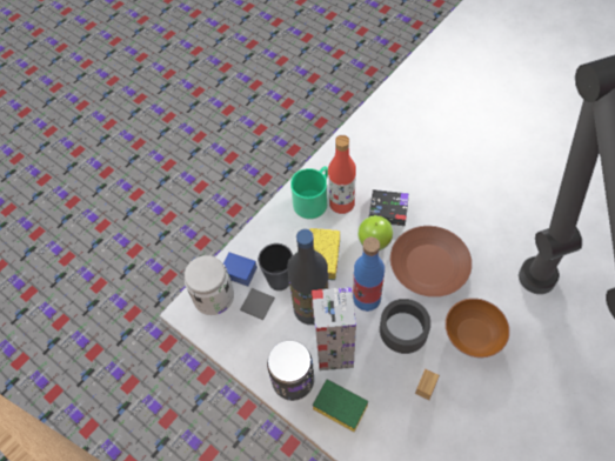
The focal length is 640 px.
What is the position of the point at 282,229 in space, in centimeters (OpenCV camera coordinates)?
(-5.6, -0.2, 145.2)

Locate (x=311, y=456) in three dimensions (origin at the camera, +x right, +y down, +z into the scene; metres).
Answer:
(0.012, 0.733, 2.105)

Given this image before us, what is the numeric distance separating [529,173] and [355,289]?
0.534 m

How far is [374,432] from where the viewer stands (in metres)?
1.219

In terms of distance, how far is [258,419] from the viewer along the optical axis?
85.54 inches

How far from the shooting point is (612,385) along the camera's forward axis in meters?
1.246

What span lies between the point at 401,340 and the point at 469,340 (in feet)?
0.484

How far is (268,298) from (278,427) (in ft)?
3.106

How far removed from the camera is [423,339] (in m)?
1.257

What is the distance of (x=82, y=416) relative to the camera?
7.218 ft

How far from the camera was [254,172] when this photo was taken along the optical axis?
2695 mm

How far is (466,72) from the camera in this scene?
1.671 metres

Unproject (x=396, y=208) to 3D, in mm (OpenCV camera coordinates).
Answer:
(199, -49, 1433)

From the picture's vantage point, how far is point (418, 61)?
5.571ft

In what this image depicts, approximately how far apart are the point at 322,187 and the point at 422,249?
26.4 cm

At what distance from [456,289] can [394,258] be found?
145mm

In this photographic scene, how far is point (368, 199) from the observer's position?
1484 mm
